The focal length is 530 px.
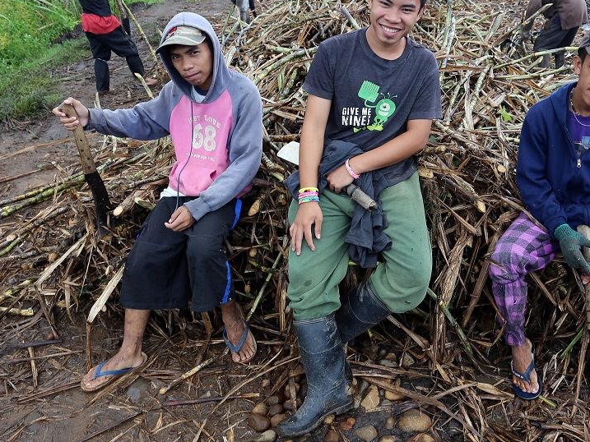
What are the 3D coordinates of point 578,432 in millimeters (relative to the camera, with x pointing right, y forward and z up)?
(1171, 2080, -878)

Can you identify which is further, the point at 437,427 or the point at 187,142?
the point at 187,142

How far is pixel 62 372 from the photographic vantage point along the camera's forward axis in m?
2.70

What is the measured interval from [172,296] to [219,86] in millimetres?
996

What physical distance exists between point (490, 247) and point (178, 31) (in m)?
1.71

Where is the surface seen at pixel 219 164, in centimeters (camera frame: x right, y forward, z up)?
(-35, 254, 26)

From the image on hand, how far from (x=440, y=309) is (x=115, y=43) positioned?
4.87 m

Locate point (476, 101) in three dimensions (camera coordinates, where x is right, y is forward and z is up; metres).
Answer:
(1.06, 3.00, 0.70)

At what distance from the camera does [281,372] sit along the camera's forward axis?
2562mm

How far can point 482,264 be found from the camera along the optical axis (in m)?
2.45

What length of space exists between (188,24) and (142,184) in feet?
3.05

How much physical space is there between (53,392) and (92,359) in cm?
22

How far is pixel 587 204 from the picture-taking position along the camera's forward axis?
2288mm

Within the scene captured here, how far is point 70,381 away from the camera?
8.66 ft

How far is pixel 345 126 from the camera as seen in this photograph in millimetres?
2390

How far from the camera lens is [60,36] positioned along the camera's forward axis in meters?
8.01

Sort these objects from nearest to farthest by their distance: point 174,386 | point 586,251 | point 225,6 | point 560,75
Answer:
point 586,251
point 174,386
point 560,75
point 225,6

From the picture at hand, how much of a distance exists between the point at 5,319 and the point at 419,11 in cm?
261

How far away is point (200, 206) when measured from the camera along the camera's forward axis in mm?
2416

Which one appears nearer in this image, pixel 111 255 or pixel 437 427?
pixel 437 427

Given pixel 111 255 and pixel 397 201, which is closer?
pixel 397 201

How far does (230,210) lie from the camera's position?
100 inches

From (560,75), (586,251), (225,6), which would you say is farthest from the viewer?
(225,6)
